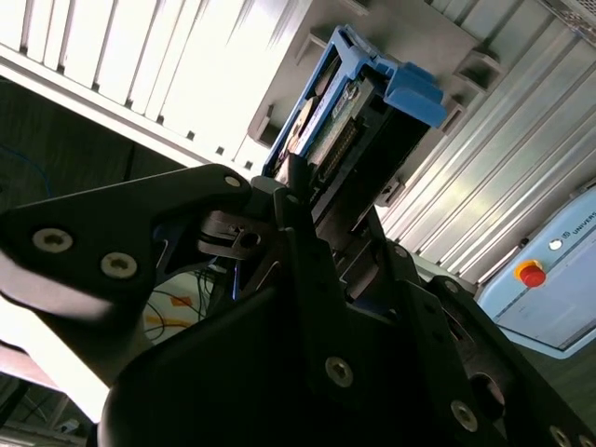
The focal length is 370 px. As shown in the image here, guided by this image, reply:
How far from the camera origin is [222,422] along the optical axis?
5.7cm

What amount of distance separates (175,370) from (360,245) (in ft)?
0.29

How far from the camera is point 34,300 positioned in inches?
2.61

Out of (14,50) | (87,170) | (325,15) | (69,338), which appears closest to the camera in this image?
(69,338)

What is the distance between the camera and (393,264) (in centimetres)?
12.0

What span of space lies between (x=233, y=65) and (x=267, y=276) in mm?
365

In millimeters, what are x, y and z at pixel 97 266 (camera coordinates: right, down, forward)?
(-37, 8, 68)

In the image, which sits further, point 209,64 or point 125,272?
point 209,64

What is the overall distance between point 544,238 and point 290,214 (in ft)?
1.60

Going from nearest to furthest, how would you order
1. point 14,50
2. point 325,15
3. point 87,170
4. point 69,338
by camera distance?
point 69,338 → point 325,15 → point 14,50 → point 87,170

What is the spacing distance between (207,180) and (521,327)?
0.62 meters

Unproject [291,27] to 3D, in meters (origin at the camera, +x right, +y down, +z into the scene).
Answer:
(-0.005, -0.205, 0.386)

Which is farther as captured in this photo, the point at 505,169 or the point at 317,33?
the point at 505,169

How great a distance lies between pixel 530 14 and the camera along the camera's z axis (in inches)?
14.69

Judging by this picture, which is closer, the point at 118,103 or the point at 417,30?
the point at 417,30

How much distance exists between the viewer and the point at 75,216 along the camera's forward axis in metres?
0.08

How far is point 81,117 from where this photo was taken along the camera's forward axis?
1272 millimetres

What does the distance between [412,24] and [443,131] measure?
11.8cm

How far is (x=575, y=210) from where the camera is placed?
45.3cm

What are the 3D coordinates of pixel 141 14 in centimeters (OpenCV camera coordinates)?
(-16.4, -21.8, 38.4)

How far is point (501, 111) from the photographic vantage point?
1.402ft

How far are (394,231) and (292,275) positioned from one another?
1.502ft

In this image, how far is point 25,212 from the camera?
0.07m
